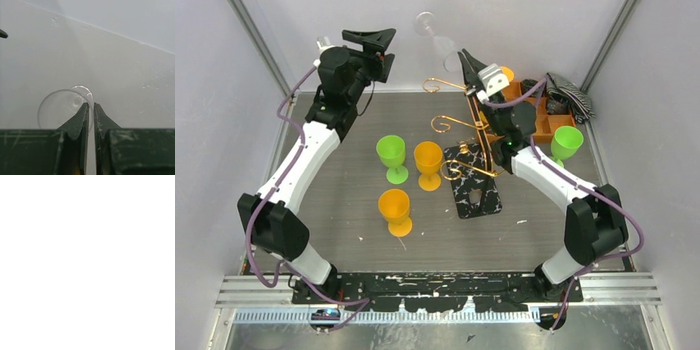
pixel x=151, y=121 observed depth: 44.1 cm
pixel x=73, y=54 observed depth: 51.7 cm
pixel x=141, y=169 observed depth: 2.9 cm
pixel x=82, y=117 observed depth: 10.2 cm
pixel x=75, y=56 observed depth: 51.4 cm
